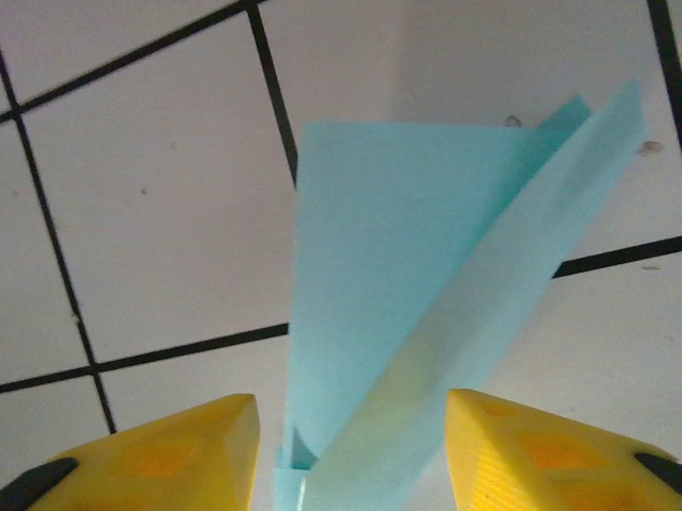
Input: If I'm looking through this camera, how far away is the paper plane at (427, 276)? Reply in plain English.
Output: From the lens, the paper plane at (427, 276) is about 122 mm away.
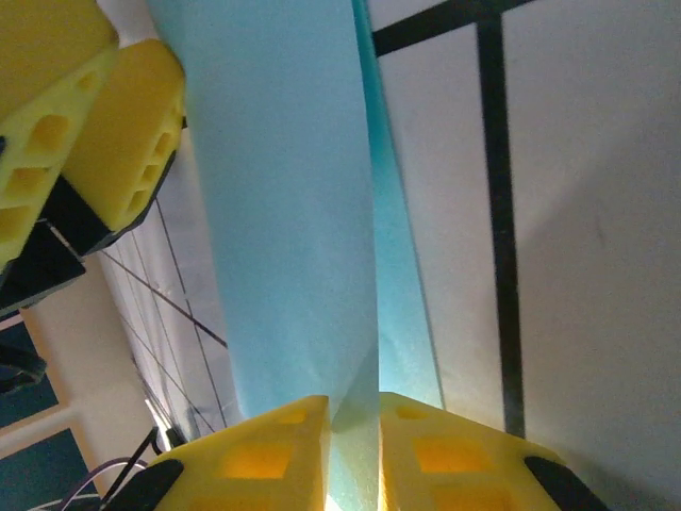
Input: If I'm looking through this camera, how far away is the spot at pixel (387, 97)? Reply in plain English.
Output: From the lens, the spot at pixel (387, 97) is about 71 mm away.
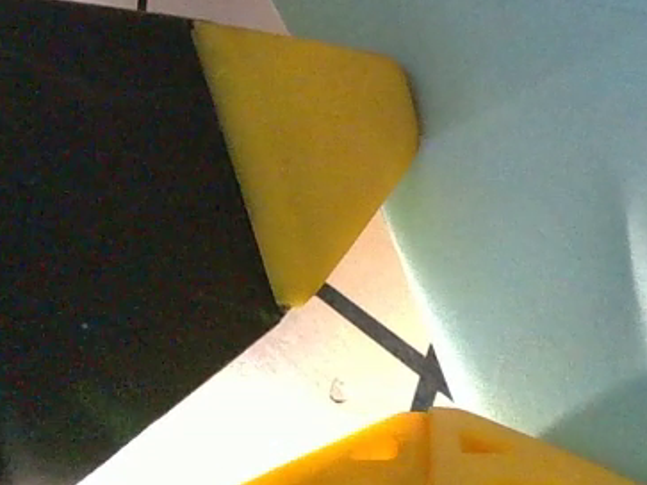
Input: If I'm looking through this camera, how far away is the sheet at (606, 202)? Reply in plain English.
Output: From the lens, the sheet at (606, 202) is about 88 mm away.
